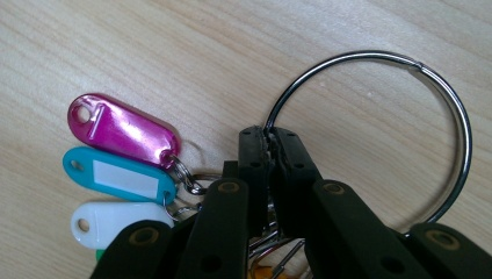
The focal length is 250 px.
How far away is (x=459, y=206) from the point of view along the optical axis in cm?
11.5

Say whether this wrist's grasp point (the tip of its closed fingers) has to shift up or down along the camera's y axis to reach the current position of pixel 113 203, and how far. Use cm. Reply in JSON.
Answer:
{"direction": "down", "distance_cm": 1.9}

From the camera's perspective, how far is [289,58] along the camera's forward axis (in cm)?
10.0

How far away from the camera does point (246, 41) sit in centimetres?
9.9

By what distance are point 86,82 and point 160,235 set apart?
0.08 metres

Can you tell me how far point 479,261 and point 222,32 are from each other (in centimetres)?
9.9

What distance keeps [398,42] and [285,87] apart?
0.05m

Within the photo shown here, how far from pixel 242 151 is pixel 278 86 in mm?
37

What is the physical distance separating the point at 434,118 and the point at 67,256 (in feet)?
0.58

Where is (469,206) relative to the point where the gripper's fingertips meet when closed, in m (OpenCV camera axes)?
(0.094, 0.022, 0.002)

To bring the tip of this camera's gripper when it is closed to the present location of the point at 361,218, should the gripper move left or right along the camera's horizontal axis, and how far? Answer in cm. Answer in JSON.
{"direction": "right", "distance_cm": 1.9}

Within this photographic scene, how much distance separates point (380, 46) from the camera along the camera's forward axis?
3.91 inches

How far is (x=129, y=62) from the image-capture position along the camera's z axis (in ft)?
0.33

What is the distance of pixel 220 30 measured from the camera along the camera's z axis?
0.321ft

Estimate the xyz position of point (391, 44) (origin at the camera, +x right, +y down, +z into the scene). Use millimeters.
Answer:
(58, -38, 99)

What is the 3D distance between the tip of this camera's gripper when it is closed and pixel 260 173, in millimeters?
38

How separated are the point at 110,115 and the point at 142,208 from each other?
4.1 cm

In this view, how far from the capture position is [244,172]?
75 millimetres

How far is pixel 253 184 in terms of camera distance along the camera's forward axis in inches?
2.99

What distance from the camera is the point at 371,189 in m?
0.11

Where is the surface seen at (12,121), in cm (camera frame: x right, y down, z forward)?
(-9.8, -0.8, 10.5)

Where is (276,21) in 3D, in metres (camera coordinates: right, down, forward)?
(0.012, -0.046, 0.097)
